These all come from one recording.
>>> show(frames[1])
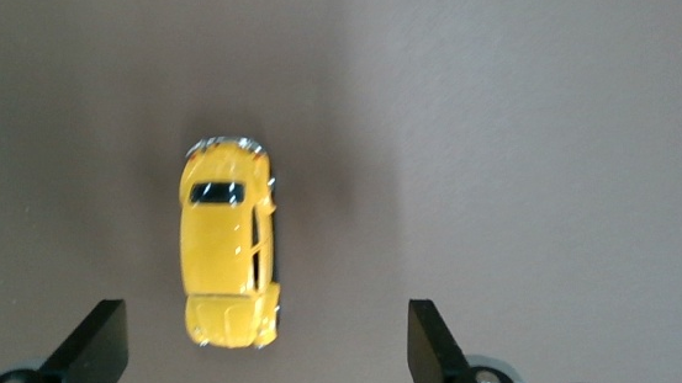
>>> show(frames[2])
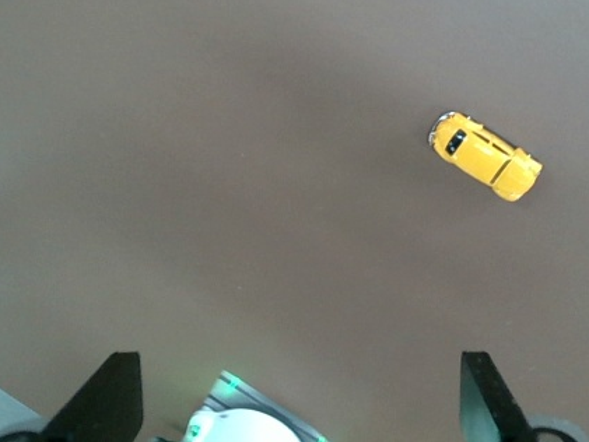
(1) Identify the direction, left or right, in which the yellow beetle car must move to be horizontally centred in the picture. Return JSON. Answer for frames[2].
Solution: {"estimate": "left"}
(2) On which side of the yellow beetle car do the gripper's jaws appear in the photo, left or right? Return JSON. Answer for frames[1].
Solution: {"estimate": "right"}
